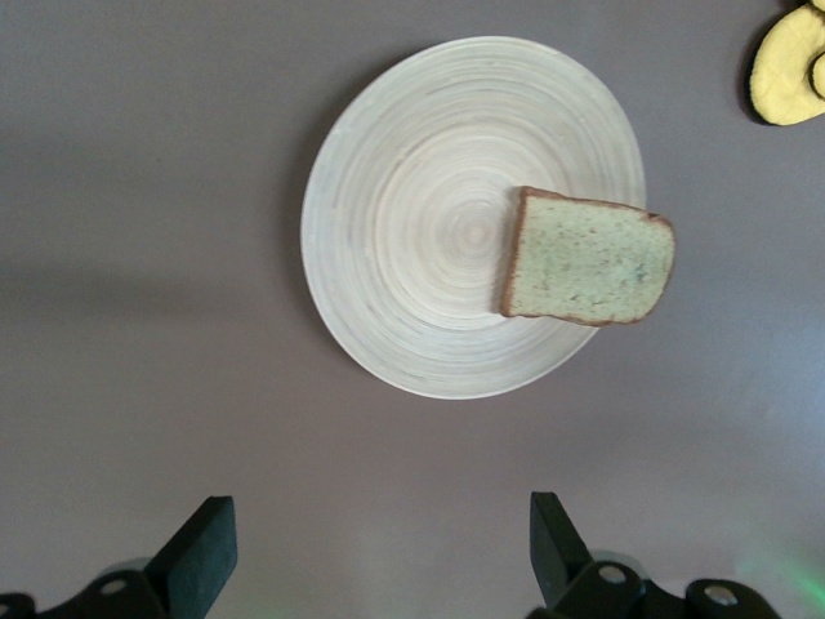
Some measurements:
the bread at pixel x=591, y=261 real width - 14.2 centimetres.
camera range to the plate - 39.7 centimetres.
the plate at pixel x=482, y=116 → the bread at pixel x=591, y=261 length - 15.5 centimetres.
